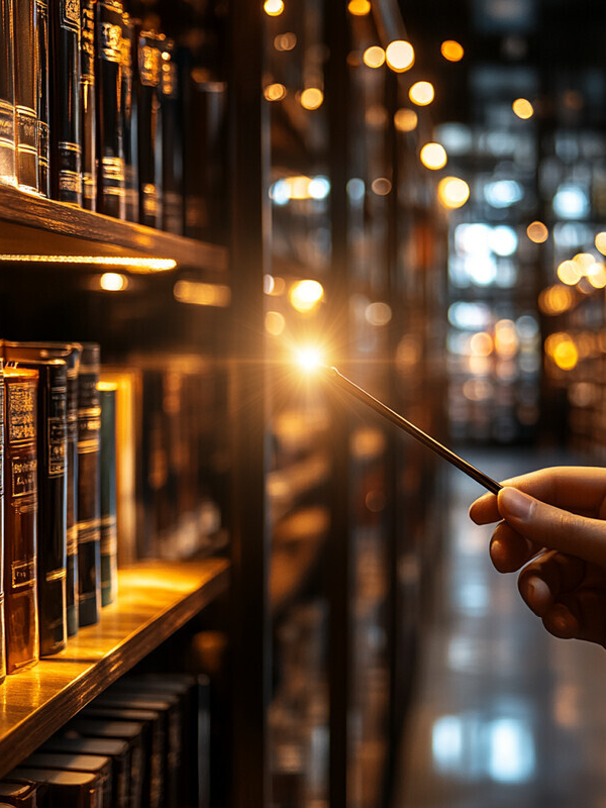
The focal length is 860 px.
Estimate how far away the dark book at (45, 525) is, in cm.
90.8
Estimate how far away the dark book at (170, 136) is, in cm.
115.8
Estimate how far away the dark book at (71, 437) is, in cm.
96.1
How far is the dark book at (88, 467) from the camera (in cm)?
100.2
